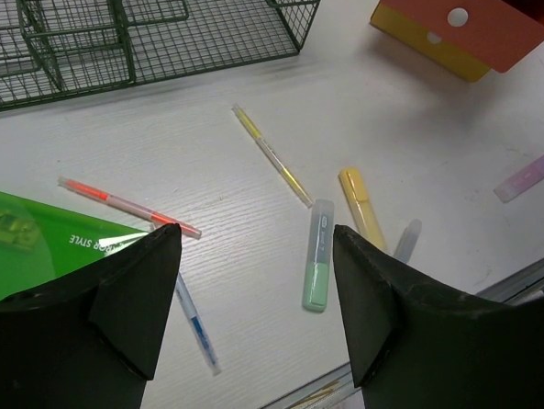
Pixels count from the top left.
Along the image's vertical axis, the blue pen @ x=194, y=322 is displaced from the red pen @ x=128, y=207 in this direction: down.
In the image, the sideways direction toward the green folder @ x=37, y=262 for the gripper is left.
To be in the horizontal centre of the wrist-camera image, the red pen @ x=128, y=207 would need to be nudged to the right.
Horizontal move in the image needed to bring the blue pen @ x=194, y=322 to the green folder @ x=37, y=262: left.
